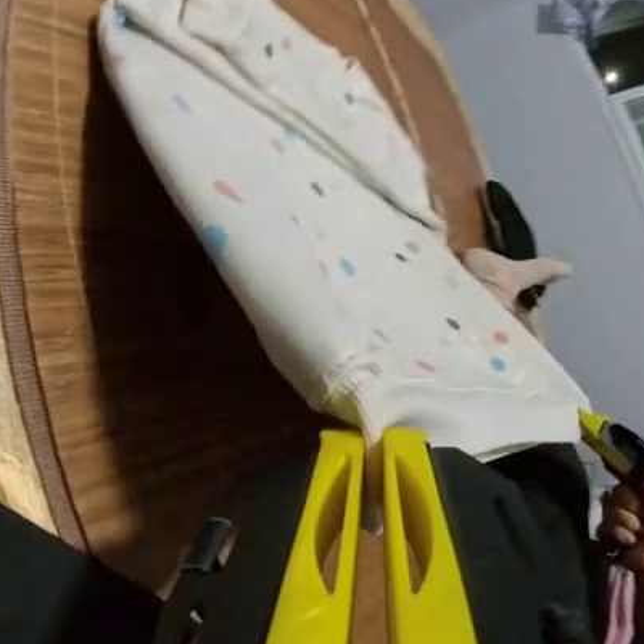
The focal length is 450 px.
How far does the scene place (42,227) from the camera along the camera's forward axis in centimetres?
31.6

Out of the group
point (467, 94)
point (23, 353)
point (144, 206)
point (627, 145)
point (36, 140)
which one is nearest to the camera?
point (23, 353)

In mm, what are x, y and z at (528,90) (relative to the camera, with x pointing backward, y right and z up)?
(-2886, 1382, 1707)

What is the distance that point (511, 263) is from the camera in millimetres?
1110

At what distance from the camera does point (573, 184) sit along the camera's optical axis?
274.0 centimetres

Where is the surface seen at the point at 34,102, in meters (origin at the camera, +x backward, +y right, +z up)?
(-0.332, -0.240, 0.199)

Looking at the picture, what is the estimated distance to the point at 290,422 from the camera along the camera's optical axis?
1.489 feet

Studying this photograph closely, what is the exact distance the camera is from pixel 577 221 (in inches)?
107.31

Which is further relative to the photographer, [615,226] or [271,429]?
[615,226]

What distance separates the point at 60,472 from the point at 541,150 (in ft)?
10.88

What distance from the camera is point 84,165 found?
0.36m

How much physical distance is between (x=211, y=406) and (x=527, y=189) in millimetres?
3047

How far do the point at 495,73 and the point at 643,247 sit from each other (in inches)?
62.93

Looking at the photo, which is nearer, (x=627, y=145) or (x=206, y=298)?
(x=206, y=298)

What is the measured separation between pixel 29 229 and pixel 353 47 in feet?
3.28

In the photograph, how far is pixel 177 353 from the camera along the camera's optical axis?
14.97 inches

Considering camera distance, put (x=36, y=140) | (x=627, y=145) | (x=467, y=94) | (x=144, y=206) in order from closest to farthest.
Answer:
1. (x=36, y=140)
2. (x=144, y=206)
3. (x=627, y=145)
4. (x=467, y=94)

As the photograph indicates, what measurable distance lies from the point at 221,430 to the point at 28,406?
16.7 centimetres

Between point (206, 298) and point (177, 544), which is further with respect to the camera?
point (206, 298)

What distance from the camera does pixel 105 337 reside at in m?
0.33

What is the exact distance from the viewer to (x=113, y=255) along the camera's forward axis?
362mm

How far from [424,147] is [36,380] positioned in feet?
3.97

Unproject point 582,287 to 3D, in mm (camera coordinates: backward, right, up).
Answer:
(-2678, 1655, 297)
